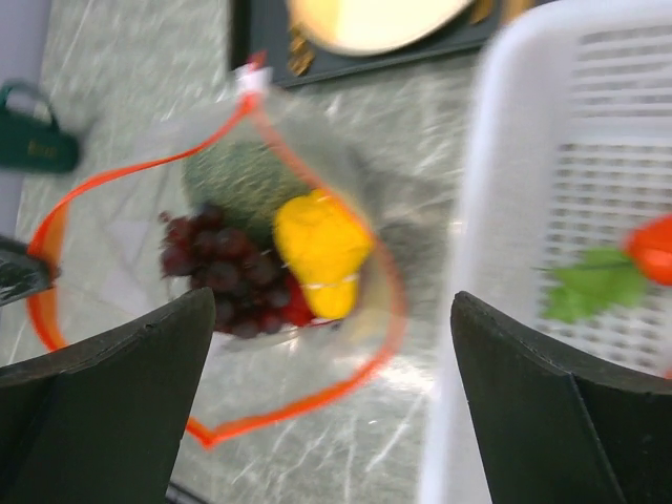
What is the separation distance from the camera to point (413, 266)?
1.140ft

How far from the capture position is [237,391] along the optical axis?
418mm

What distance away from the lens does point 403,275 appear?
35.1 centimetres

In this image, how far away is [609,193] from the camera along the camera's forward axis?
286 mm

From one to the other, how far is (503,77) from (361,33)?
189 mm

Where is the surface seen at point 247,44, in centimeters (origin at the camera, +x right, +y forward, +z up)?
(-10.2, 43.0, 21.5)

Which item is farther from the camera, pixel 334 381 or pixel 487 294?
pixel 334 381

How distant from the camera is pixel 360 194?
371mm

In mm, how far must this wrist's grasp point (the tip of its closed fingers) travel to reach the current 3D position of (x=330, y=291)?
132

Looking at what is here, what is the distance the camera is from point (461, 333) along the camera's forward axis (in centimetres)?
13.5

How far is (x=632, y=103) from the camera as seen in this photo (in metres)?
0.258

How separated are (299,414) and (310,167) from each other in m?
0.233

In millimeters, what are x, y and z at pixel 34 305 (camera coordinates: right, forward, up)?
(-130, 170, -23)

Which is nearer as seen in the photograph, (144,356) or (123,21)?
(144,356)

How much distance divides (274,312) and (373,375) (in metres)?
0.114

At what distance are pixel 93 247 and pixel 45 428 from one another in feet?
1.763

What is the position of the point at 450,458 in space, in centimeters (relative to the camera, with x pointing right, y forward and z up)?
(6.1, 23.3, -11.9)

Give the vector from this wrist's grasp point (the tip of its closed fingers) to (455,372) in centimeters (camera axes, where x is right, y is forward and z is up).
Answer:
(6.7, 8.0, -5.0)

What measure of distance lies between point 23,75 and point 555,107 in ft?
2.414

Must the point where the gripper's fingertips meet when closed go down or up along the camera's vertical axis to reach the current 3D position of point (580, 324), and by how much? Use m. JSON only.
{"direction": "down", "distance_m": 0.035}

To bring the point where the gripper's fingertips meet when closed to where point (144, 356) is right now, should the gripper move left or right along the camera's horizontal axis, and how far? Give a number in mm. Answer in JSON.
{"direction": "left", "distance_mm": 44}

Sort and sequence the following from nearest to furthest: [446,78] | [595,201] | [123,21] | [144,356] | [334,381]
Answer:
[144,356] < [595,201] < [446,78] < [334,381] < [123,21]

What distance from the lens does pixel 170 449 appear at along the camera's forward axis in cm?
11.6

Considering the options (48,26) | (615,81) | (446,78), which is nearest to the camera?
(615,81)

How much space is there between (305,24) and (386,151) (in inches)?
5.95

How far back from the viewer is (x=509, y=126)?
239mm

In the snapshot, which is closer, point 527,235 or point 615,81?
point 615,81
